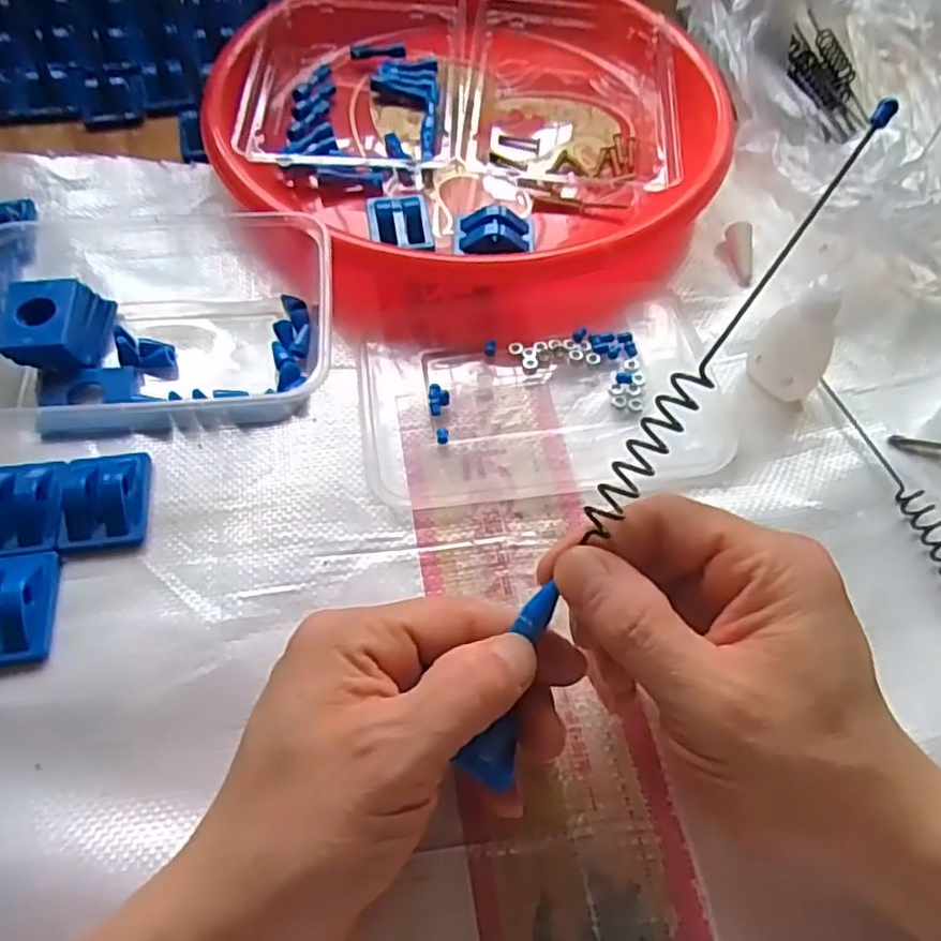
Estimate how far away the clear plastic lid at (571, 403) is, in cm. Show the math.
Opposite edges: (363, 453), (721, 391)
Real size ≈ 17.4 cm
Size in the image = √((721 - 363)² + (453 - 391)²) = 363 px
Focal length ≈ 720 px
Depth = focal length × real size / size in the image = 720 × 17.4 / 363 = 34.5 cm
